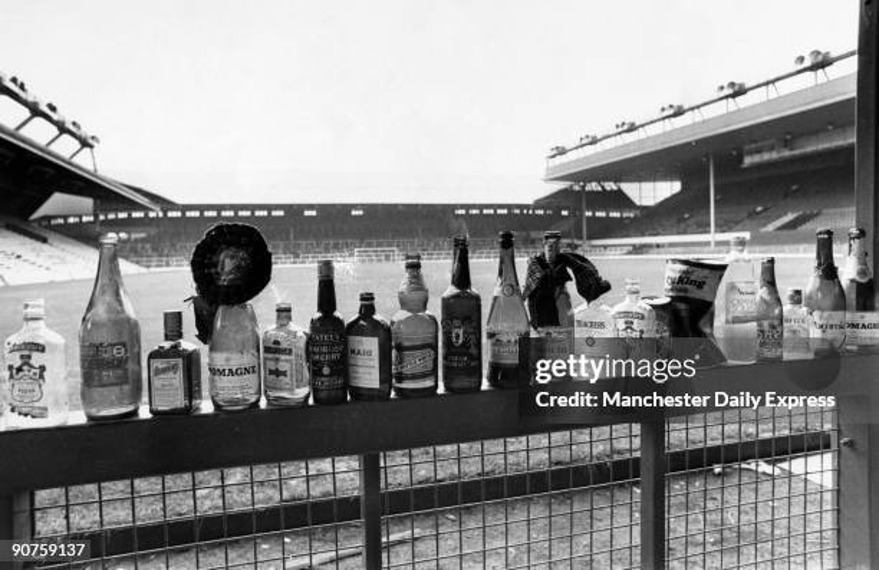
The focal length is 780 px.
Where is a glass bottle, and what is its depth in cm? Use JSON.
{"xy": [109, 343], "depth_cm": 131.3}
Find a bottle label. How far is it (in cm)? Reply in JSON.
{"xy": [28, 381], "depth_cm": 129.5}
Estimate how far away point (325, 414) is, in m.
1.41
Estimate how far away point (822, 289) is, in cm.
187.6
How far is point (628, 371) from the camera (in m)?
1.61
